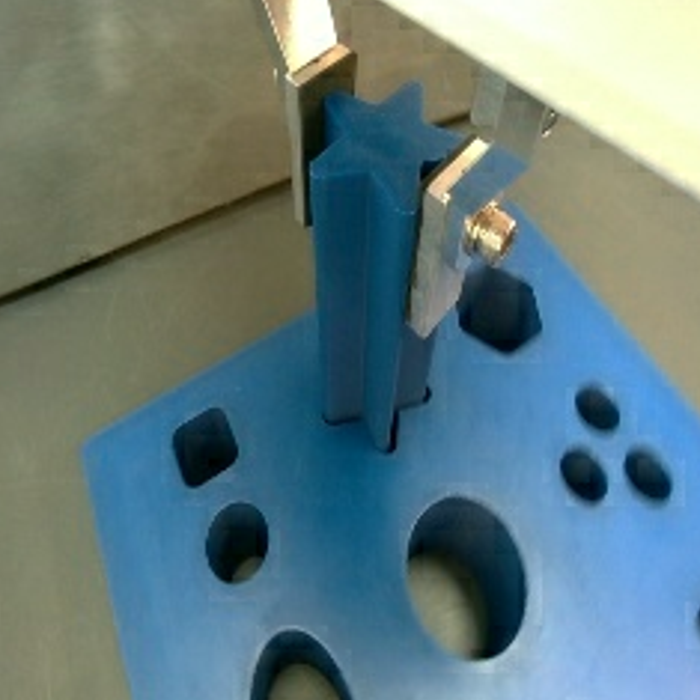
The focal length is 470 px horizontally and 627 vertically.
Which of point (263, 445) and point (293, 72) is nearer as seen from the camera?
point (293, 72)

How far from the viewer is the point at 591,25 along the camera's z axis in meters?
0.068

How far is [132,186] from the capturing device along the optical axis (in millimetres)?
290

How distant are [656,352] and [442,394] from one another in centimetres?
16.2

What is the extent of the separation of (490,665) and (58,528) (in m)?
0.197

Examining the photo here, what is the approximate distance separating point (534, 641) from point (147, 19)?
1.041 ft

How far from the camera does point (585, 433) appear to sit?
19.6cm

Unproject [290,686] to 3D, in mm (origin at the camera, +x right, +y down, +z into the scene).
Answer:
(-24, 103, 190)

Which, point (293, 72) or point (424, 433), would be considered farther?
point (424, 433)

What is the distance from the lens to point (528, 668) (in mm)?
156

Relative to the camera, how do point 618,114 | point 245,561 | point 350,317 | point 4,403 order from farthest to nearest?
point 4,403 → point 245,561 → point 350,317 → point 618,114

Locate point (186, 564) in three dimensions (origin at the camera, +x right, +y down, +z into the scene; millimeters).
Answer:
(-59, 58, 168)

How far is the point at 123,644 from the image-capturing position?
0.156m

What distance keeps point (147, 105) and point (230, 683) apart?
25.4 centimetres

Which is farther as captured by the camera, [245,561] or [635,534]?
[245,561]

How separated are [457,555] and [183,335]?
175 mm

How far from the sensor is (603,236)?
12.63 inches

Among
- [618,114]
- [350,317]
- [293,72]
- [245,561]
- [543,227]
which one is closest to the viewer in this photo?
[618,114]

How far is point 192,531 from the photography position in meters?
0.174

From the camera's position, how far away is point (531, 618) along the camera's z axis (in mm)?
163

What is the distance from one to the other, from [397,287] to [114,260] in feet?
0.779

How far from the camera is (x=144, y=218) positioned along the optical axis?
29.6cm

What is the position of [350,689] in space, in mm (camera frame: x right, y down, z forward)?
(0, 83, 151)
